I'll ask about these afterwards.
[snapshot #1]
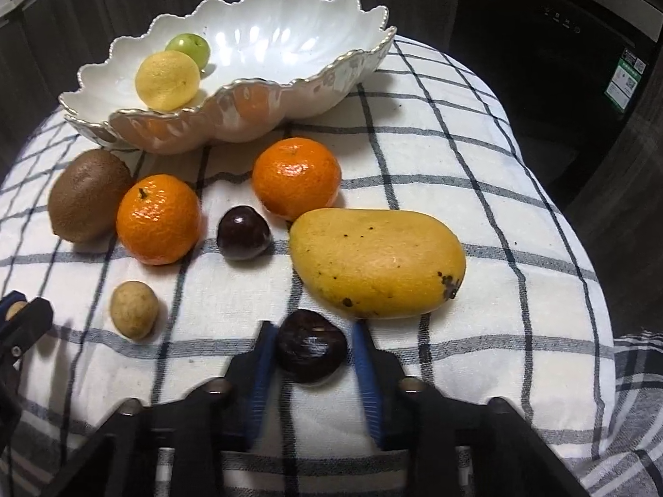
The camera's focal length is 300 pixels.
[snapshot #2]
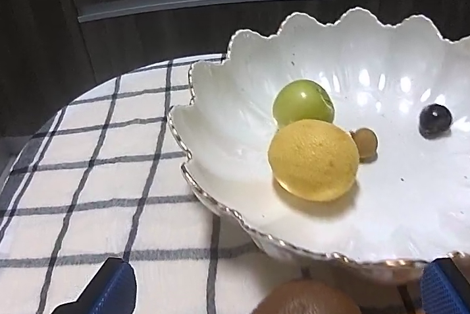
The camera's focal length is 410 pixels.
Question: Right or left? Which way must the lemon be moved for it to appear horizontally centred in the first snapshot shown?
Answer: Right

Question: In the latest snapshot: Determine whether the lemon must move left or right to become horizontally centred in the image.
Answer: Left

